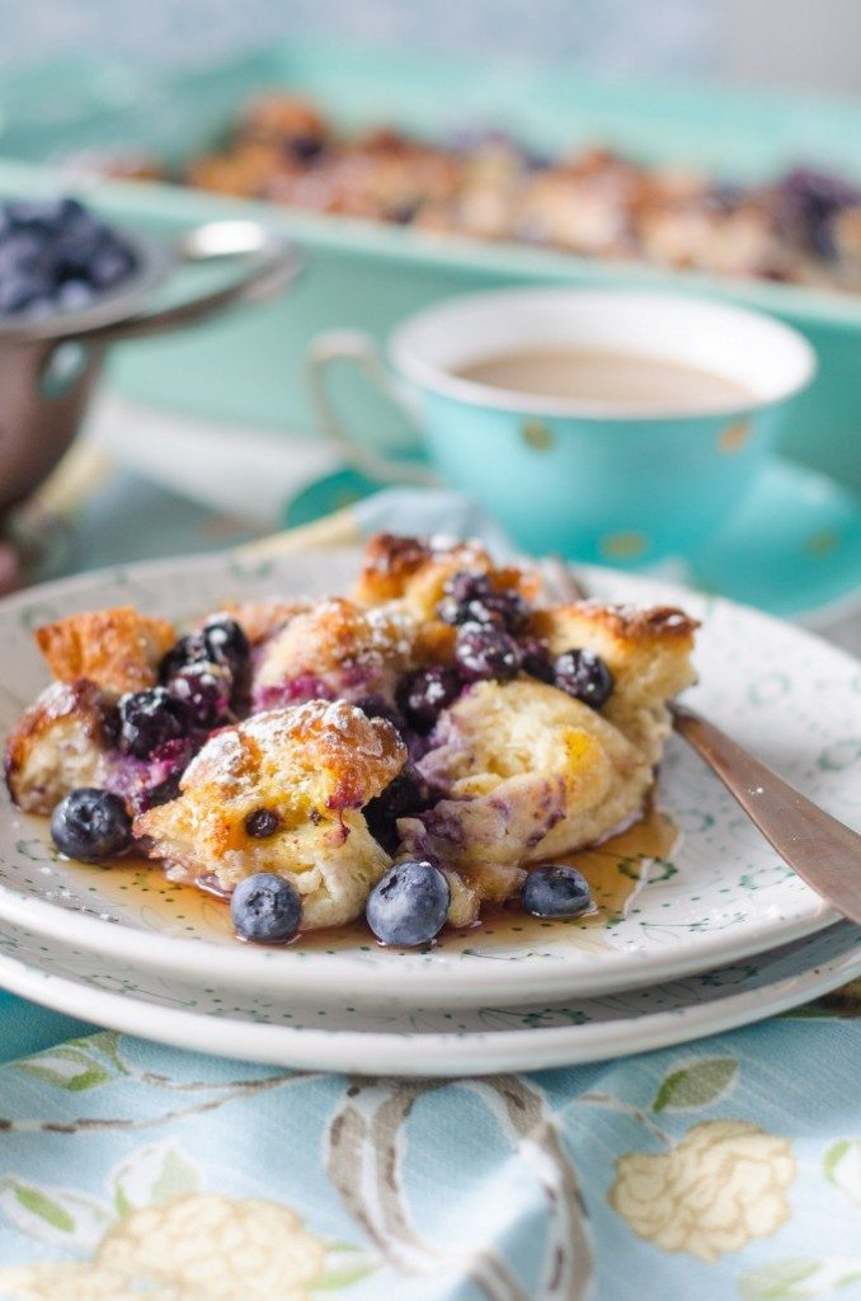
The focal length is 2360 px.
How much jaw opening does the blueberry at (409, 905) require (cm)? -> 1.6 cm
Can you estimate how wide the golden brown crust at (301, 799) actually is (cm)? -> 4.9 cm
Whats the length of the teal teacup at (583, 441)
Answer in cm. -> 12.3 cm
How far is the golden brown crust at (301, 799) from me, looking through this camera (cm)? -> 42.3 cm
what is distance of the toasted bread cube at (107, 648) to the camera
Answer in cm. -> 46.7 cm
